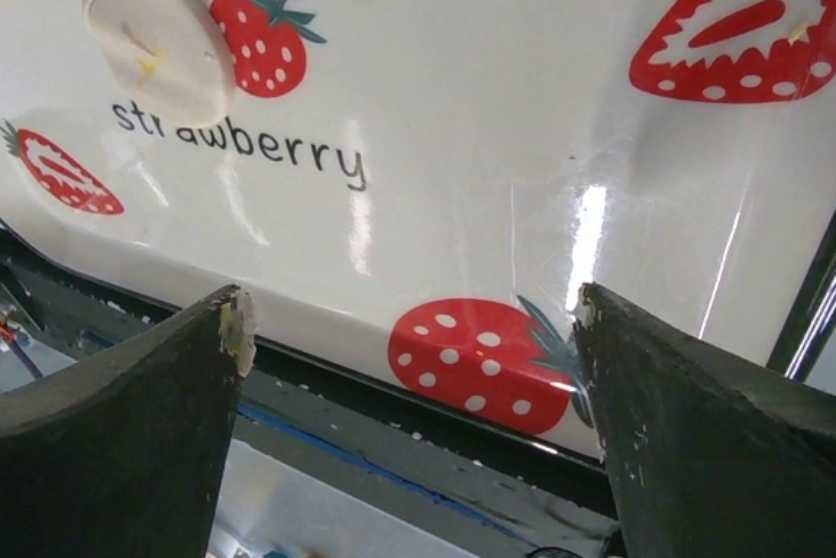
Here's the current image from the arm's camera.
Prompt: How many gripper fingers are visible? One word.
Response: Two

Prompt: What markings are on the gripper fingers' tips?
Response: chipped, worn patches

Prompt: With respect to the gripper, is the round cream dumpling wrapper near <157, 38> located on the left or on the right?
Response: left

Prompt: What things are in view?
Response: strawberry-print tray, round cream disc, dark gripper fingers

